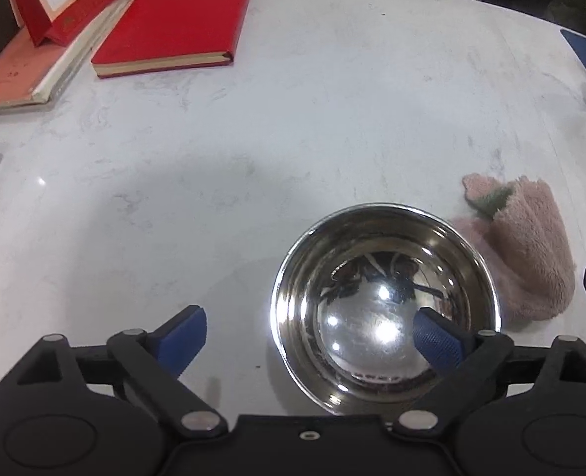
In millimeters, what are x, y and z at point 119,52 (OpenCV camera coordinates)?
(-205, -214, 357)

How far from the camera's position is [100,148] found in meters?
0.32

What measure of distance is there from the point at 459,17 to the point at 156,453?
568 mm

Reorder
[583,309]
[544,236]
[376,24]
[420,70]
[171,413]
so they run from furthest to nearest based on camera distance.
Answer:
[376,24]
[420,70]
[583,309]
[544,236]
[171,413]

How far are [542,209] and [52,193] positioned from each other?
1.411 ft

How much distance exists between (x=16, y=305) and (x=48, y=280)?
43 mm

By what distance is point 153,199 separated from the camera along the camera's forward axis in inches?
11.60

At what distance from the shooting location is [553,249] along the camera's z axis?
0.22 m

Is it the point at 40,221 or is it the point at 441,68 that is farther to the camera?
the point at 441,68

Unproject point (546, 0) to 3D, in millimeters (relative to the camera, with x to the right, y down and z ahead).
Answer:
(813, -766, 789)

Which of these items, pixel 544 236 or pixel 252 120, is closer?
pixel 544 236

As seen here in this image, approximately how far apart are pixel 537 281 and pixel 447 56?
0.29 m

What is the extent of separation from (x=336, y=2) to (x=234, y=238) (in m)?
0.37

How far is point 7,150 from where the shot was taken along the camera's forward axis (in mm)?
331

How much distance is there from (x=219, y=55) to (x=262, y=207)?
191mm

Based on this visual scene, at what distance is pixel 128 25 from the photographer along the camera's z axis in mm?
384

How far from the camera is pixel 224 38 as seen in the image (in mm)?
361

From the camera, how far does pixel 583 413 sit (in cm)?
4.7

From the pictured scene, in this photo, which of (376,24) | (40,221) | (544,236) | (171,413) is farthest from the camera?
(376,24)

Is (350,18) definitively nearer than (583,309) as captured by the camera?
No

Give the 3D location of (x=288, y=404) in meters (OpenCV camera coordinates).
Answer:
(-0.004, 0.109, 0.225)

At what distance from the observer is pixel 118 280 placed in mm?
264

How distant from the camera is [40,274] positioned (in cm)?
26.6
